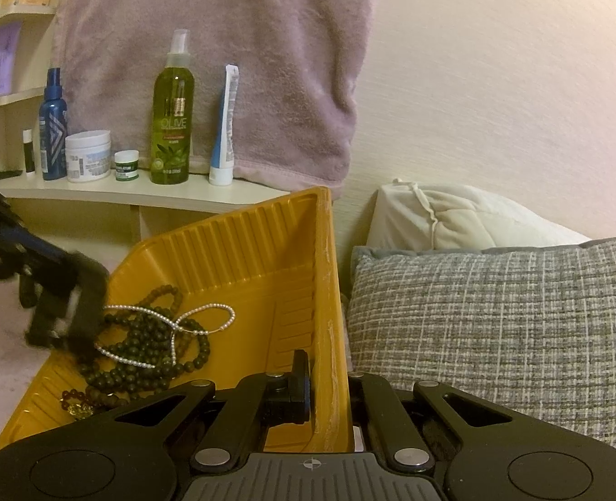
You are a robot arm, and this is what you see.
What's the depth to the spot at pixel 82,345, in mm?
Roughly 155 mm.
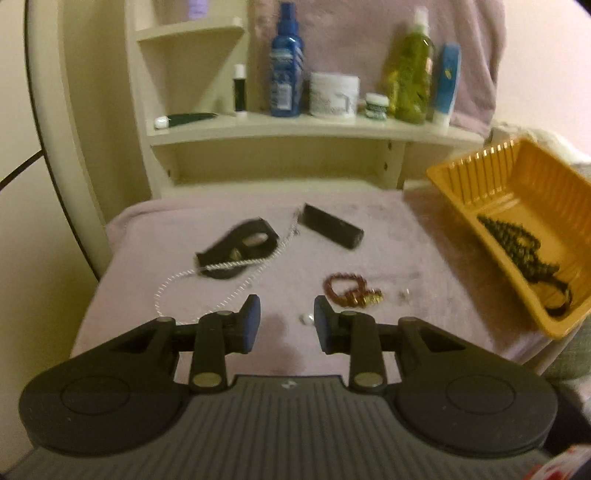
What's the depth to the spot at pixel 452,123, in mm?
Roughly 366 mm.
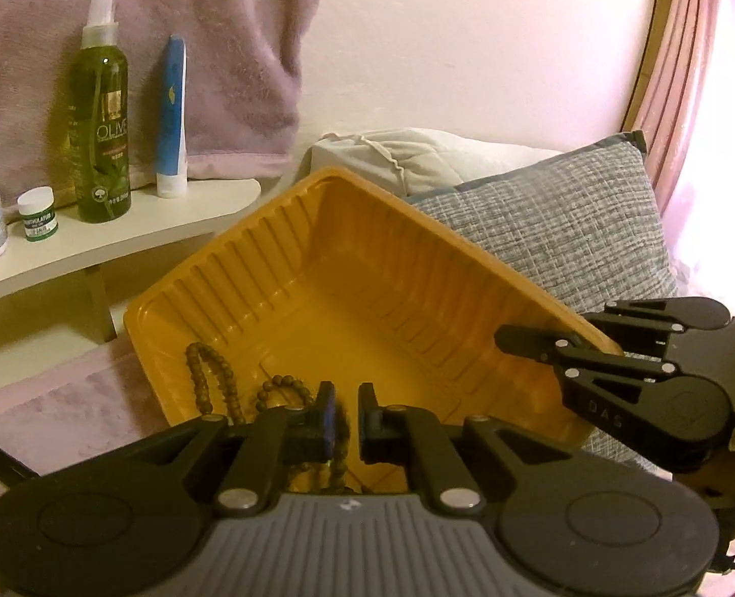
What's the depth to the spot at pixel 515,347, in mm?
Roughly 214 mm.
